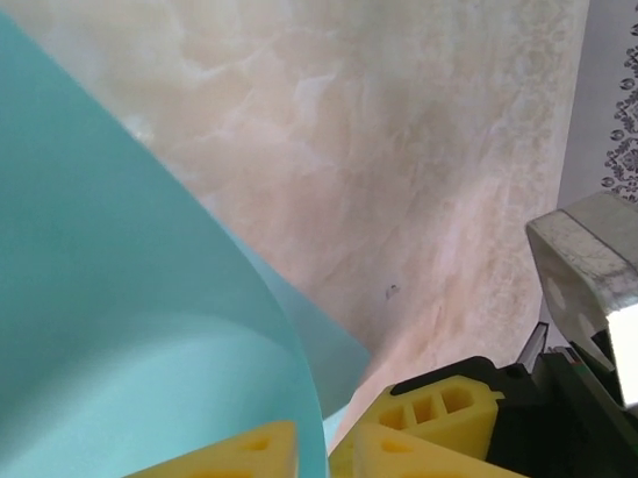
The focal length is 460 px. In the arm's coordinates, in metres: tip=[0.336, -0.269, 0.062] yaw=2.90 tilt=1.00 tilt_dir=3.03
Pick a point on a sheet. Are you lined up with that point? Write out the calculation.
Sheet: at (99, 321)
Spot straight below the gripper: (183, 380)
Offset right in the image ~ -0.018 m
Offset up in the image ~ 0.023 m
Image right, in the arm's axes = (cos(yaw), sin(yaw)) = (cos(2.90), sin(2.90)) = (-0.971, 0.239)
Image up, in the arm's axes = (-sin(yaw), cos(yaw)) = (-0.239, -0.971)
Move = offset right * image right + offset up * image up = -0.018 * (-0.971, 0.239) + 0.023 * (-0.239, -0.971) = (0.012, -0.027) m
Goal = tip + move = (0.336, -0.269) + (0.012, -0.027) = (0.348, -0.296) m
Length of the move = sqrt(0.012**2 + (-0.027)**2) = 0.030 m
Lined up (within 0.02 m)? 0.030 >= 0.02, so no
